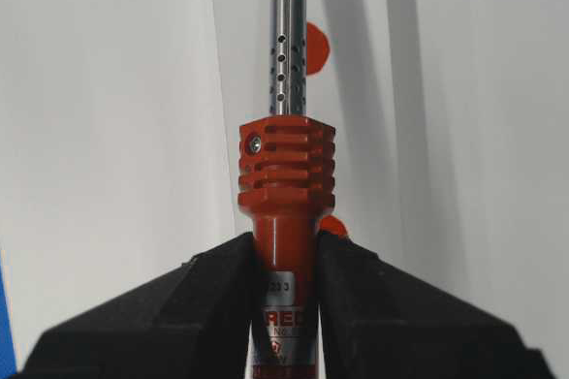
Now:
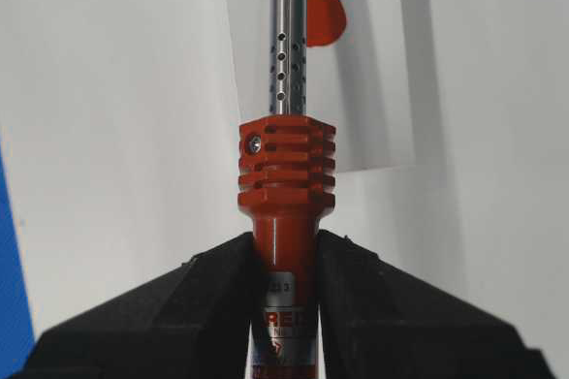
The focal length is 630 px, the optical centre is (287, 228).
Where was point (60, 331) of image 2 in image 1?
on the gripper
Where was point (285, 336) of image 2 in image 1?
moved
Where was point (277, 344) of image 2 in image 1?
moved
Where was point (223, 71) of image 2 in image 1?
hidden
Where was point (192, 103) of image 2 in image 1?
hidden
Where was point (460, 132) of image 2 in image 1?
hidden
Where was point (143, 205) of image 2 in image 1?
out of view
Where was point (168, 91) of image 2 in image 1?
hidden
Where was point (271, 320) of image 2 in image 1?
moved
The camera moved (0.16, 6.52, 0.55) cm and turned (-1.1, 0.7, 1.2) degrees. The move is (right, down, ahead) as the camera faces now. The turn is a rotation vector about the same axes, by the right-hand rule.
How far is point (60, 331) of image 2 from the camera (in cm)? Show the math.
In image 1: it moves with the camera, so can't triangulate
Estimated depth ~ 8.2 cm
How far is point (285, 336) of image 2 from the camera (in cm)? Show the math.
In image 1: it moved, so can't triangulate
Estimated depth ~ 14.6 cm
